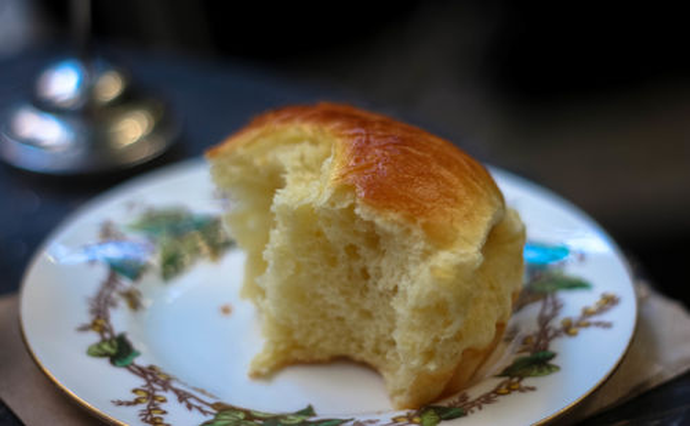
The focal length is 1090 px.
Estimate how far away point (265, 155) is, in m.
0.305
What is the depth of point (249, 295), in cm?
31.4
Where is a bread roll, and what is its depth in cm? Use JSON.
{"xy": [370, 247], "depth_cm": 27.4}
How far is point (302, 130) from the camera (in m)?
0.299
